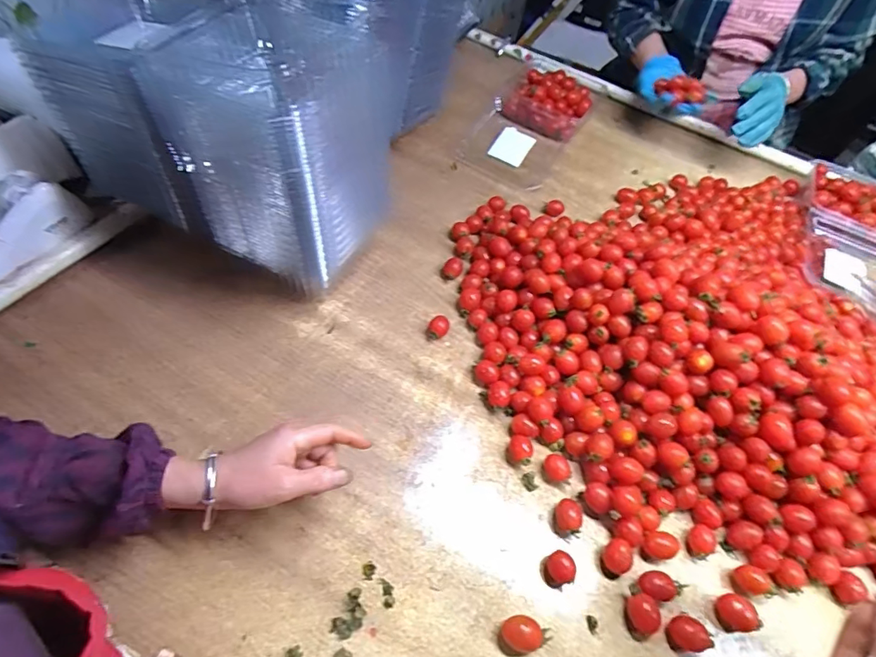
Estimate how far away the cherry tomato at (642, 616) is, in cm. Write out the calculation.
Edges: (642, 593), (642, 638)
True size ~ 4.2 cm
Apparent size = 638 - 593 = 45 px
Focal length ~ 480 px
Depth = focal length * true size / apparent size = 480 * 4.2 / 45 = 44.8 cm
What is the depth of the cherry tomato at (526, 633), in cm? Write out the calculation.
Edges: (497, 637), (549, 637)
True size ~ 4.7 cm
Apparent size = 549 - 497 = 52 px
Depth = focal length * true size / apparent size = 480 * 4.7 / 52 = 43.4 cm
